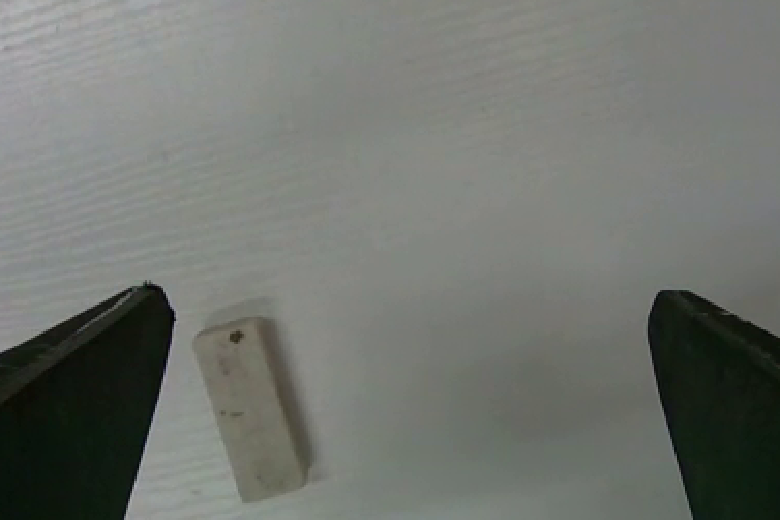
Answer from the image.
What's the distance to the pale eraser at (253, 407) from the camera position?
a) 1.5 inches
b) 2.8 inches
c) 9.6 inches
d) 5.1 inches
c)
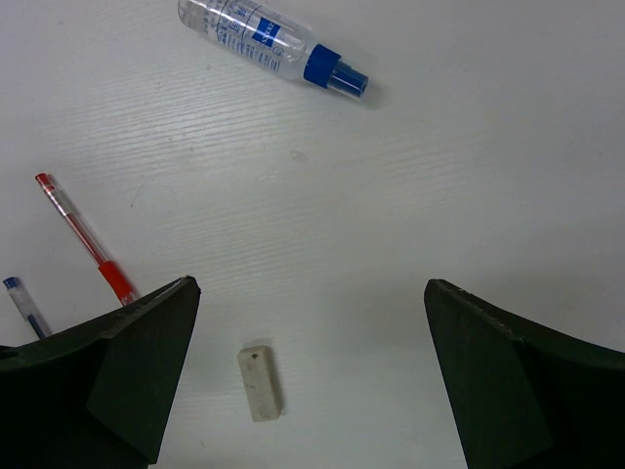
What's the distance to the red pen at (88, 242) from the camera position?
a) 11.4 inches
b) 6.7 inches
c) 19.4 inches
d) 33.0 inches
a)
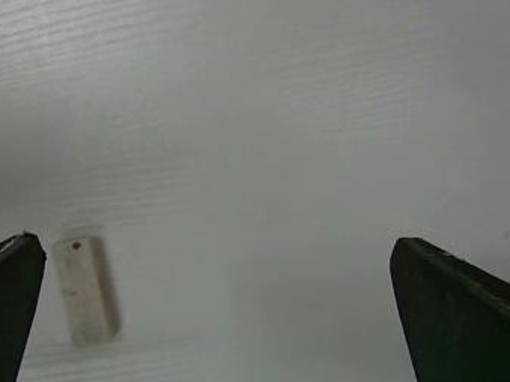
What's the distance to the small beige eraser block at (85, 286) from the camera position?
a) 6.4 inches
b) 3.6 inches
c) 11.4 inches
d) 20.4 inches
c)
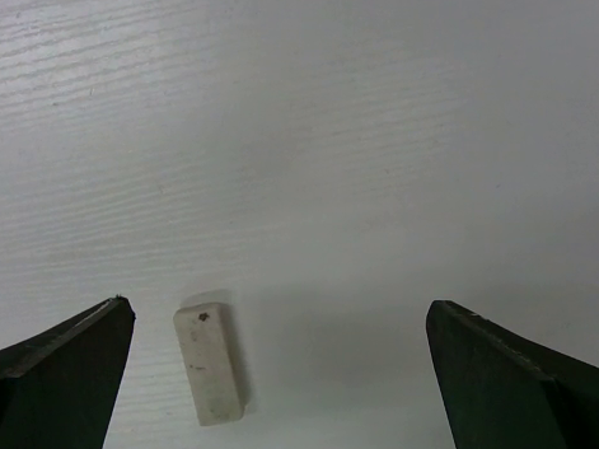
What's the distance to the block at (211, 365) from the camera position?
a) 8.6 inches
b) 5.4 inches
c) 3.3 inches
a)
